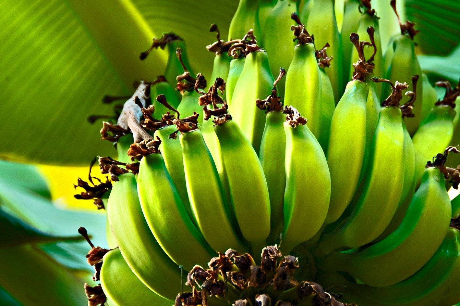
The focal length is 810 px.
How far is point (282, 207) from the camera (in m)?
0.624
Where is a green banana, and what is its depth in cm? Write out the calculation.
Pixel: (377, 180)
Edges: (354, 246), (407, 86)
Apparent size = sqrt((407 - 354)^2 + (246 - 86)^2) = 169 px
Real size ≈ 13.0 cm
Distance = focal length * real size / apparent size = 810 * 13.0 / 169 = 62.3 cm
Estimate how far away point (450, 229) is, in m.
0.649
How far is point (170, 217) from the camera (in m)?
0.603
